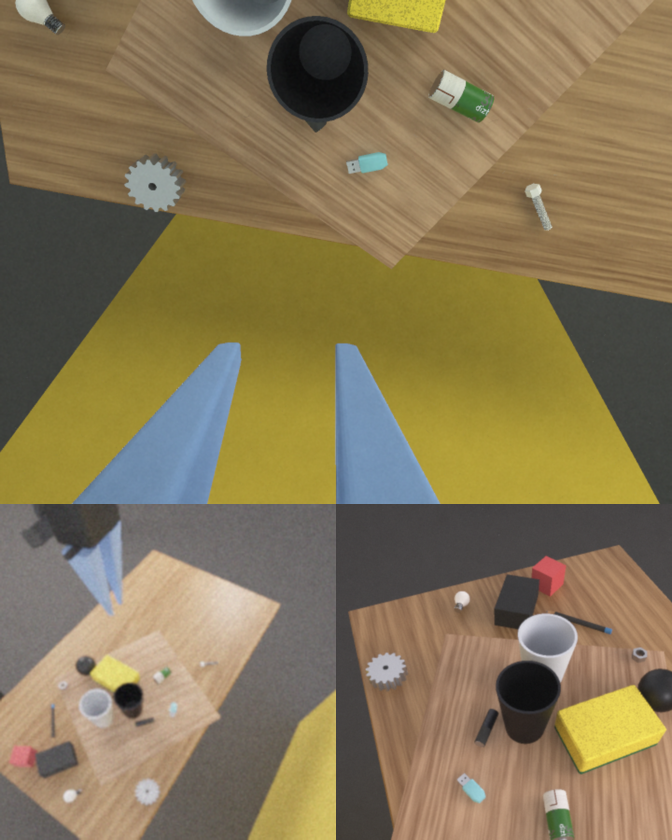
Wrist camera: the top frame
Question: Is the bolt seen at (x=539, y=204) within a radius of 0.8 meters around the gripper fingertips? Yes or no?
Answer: yes

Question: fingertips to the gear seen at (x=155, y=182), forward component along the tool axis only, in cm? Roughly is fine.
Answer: ~38 centimeters

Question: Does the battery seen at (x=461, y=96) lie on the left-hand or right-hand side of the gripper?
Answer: right

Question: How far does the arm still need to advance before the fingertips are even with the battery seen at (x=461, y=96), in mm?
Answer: ~345 millimeters

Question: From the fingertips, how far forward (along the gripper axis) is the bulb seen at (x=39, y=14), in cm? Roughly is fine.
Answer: ~36 centimeters

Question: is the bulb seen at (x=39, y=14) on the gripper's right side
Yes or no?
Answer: no

